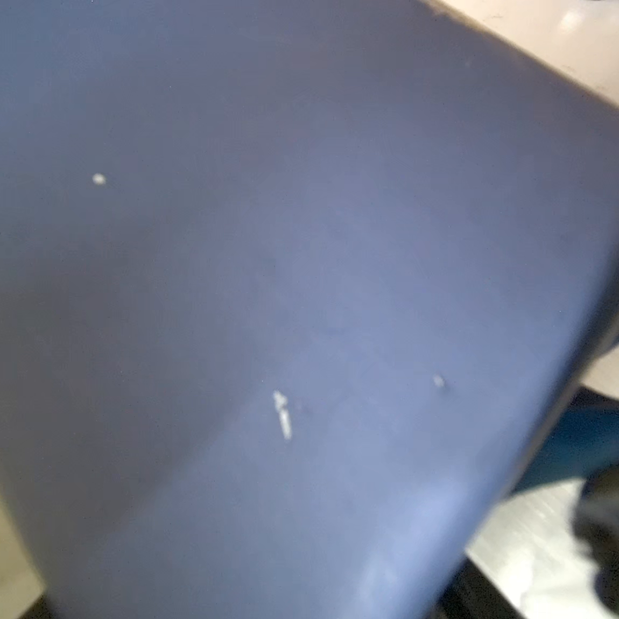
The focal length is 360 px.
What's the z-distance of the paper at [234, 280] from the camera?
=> ~5.7 cm
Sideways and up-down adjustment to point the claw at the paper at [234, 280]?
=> Left 0.6 cm and up 6.8 cm
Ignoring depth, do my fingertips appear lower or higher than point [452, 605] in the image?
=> Higher
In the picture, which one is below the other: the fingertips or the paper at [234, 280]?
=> The fingertips
